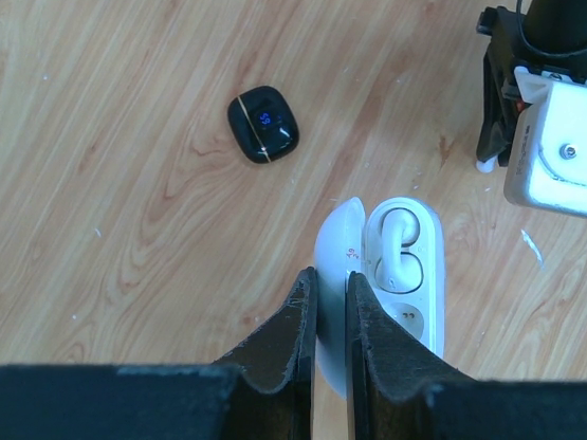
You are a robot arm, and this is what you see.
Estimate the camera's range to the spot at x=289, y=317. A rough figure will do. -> 103 millimeters
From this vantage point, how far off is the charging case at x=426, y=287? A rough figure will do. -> 142 millimeters
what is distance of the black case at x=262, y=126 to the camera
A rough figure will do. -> 328 millimeters
